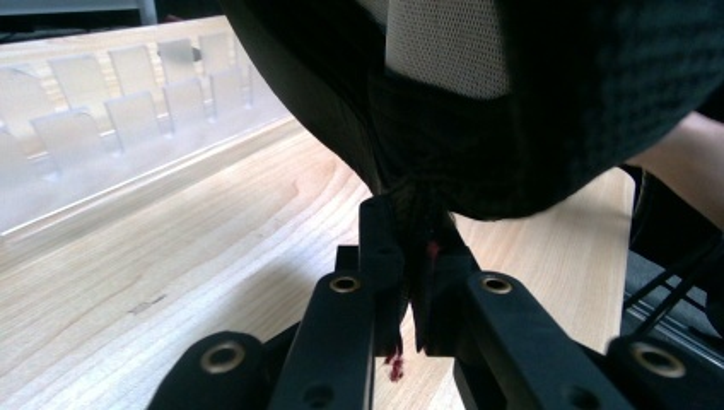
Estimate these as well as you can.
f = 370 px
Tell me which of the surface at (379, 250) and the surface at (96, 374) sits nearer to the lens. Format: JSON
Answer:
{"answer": "surface at (379, 250)"}
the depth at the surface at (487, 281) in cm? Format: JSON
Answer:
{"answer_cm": 7.6}
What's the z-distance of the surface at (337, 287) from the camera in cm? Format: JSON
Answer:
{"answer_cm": 7.4}
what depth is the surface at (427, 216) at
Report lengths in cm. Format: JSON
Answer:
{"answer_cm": 9.1}
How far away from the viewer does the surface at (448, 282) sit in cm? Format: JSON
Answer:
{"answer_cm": 8.0}
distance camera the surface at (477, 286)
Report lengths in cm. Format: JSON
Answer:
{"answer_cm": 7.4}
